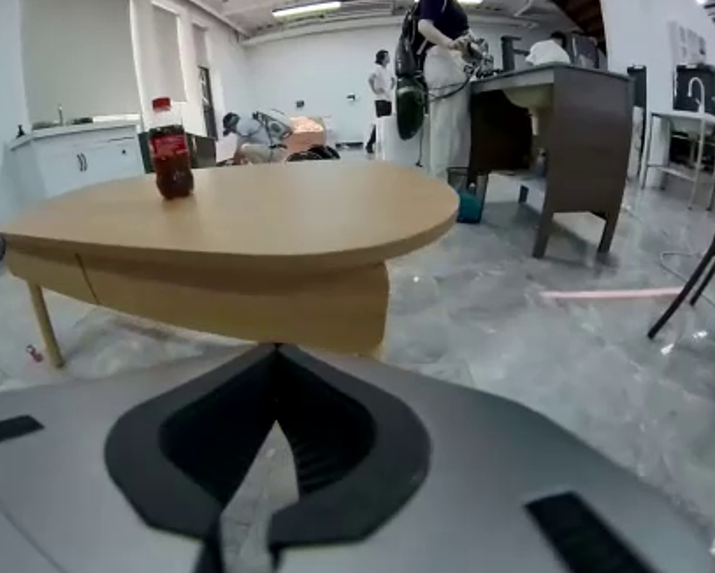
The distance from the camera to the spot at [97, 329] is 25 inches.
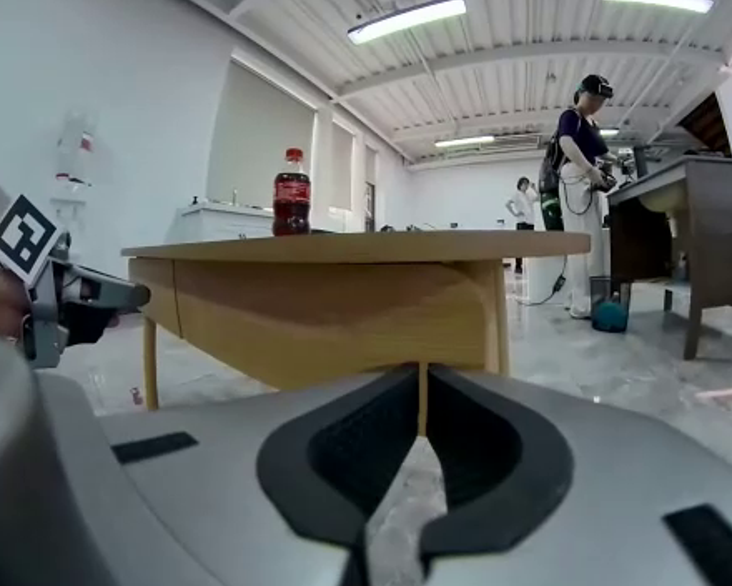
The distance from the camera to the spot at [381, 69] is 103 inches.
